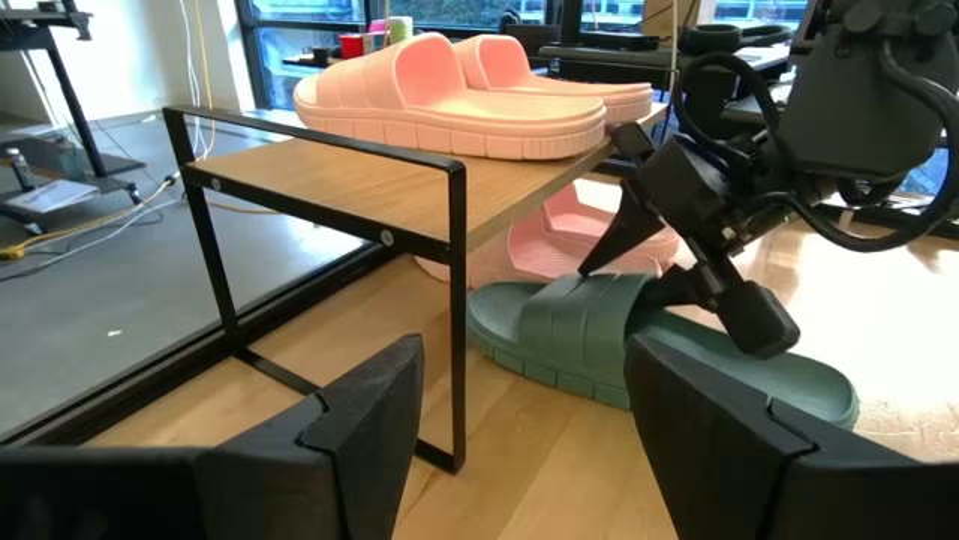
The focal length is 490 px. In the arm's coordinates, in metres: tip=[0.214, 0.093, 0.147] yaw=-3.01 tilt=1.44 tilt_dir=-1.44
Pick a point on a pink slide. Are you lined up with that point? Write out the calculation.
Pink slide: pixel (577, 233)
Going straight down, the gripper lands: below the image
Offset right in the image: about 0.086 m
Offset up in the image: about 0.362 m
Image right, in the arm's axes = (cos(yaw), sin(yaw)) = (cos(-3.01), sin(-3.01)) = (-0.991, -0.131)
Image up, in the arm's axes = (-sin(yaw), cos(yaw)) = (0.131, -0.991)
Move = offset right * image right + offset up * image up = 0.086 * (-0.991, -0.131) + 0.362 * (0.131, -0.991) = (-0.038, -0.370) m
New position = tip + move = (0.214, 0.093) + (-0.038, -0.370) = (0.176, -0.277) m
Distance to move = sqrt((-0.038)^2 + (-0.370)^2) = 0.372 m
Lined up (within 0.02 m)? 0.372 >= 0.02, so no
